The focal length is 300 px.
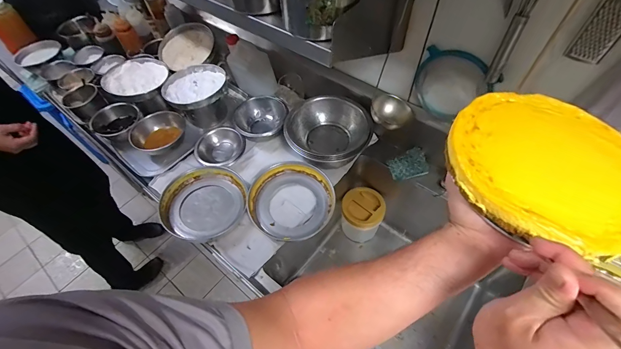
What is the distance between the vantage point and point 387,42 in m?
0.685

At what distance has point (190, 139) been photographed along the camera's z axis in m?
1.031

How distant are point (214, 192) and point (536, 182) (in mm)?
767

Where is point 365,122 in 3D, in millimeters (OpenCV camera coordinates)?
(154, -147, 864)

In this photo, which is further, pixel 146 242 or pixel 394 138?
pixel 146 242

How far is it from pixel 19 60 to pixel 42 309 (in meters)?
1.572

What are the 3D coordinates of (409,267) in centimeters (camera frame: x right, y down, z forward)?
(10.9, 10.4, 34.0)

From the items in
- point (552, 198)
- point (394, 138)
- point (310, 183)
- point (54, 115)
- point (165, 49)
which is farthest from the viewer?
point (54, 115)

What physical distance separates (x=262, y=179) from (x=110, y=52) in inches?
35.71

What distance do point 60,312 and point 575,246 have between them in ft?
1.325

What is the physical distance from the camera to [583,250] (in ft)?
0.941

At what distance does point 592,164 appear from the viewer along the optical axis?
346 millimetres

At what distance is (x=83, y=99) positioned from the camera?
1.032 meters

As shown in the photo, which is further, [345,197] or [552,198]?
[345,197]

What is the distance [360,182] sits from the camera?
3.586ft

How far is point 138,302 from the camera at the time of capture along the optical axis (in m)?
0.229

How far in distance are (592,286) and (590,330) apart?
31 mm

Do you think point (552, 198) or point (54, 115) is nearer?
point (552, 198)

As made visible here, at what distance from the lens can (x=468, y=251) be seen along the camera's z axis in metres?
0.329

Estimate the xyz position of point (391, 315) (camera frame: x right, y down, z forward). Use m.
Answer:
(0.089, 0.157, 0.337)

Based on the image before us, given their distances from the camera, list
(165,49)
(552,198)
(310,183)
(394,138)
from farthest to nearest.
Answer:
(165,49) > (394,138) > (310,183) > (552,198)

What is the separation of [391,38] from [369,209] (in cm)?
52.9

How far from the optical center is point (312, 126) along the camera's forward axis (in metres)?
0.941
